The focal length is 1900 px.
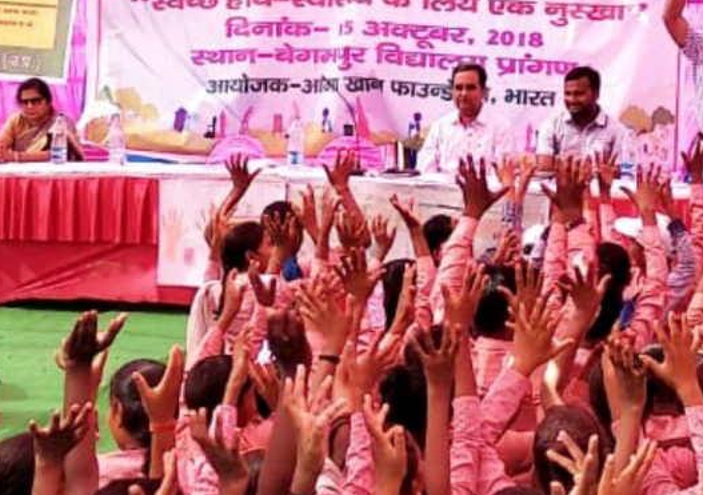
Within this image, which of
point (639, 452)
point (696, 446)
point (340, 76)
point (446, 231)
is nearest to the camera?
point (639, 452)

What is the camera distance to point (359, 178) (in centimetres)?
755

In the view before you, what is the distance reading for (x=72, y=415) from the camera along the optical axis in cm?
257

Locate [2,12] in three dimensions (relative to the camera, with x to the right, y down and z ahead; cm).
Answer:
(-187, -125, 1022)

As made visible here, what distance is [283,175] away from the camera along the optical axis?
7.79m

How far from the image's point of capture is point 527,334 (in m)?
3.45

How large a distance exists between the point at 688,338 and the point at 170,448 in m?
0.84

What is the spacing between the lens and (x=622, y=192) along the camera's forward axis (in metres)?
7.09

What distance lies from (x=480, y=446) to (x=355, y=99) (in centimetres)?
631

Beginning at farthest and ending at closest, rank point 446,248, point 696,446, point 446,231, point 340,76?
point 340,76, point 446,231, point 446,248, point 696,446

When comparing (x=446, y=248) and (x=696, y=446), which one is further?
(x=446, y=248)

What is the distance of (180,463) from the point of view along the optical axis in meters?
3.31

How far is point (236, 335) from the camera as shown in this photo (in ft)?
15.4

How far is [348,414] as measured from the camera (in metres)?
2.68

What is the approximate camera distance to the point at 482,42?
9.35 m

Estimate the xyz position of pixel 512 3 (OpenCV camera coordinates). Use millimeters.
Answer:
(783, -1182, 9277)

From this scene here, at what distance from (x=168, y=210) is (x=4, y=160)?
91 centimetres

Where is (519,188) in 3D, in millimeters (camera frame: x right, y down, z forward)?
(491, -171, 5553)

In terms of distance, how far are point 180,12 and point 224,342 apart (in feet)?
18.1

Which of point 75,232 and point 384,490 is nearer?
point 384,490

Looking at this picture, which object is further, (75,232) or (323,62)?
(323,62)

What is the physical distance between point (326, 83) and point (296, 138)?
309 mm

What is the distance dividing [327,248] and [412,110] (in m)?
4.63
